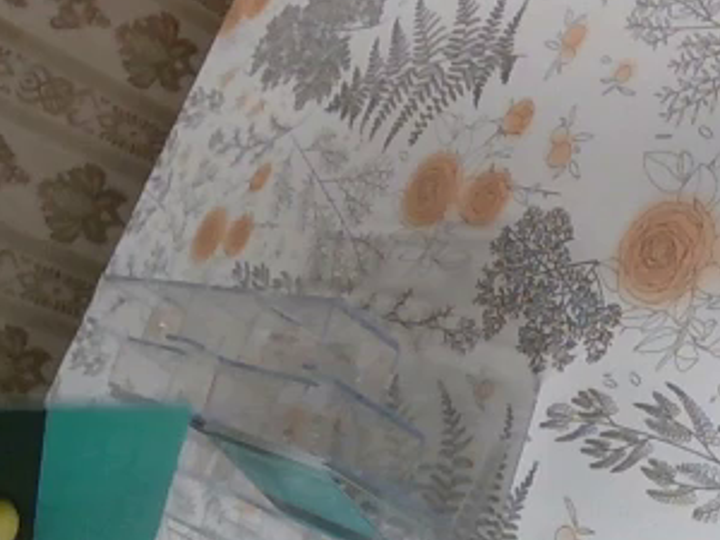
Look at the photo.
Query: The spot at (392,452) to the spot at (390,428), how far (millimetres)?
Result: The distance is about 12 mm.
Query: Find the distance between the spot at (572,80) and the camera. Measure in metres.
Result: Maybe 0.398 m.
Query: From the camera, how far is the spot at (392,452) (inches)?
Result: Roughly 15.7 in from the viewpoint.
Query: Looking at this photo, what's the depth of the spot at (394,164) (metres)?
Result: Around 0.482 m.
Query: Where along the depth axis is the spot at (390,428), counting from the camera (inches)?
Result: 16.0 in.
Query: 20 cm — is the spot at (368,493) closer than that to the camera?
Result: no
